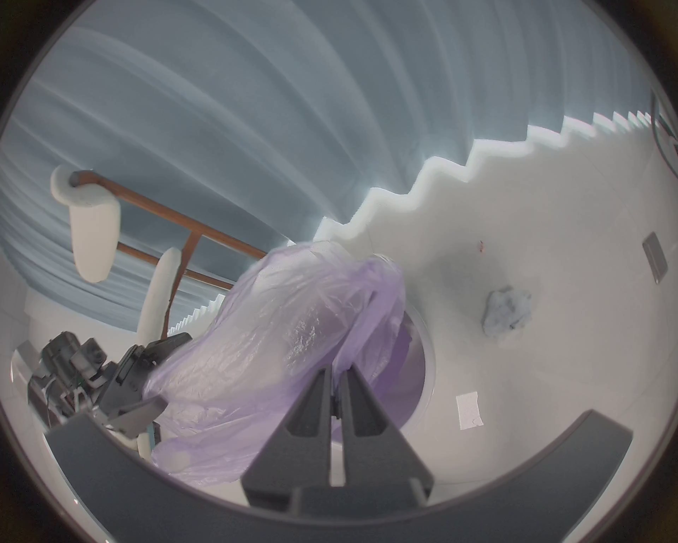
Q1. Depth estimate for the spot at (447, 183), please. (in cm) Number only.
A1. 45.3

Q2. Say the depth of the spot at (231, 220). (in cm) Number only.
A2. 48.0

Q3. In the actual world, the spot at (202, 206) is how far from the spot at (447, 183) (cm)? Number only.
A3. 68.8

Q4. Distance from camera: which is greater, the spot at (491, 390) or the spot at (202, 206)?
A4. spot at (202, 206)

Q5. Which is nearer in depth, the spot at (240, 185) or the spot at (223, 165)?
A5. spot at (223, 165)

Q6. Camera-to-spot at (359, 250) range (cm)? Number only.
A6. 54.6

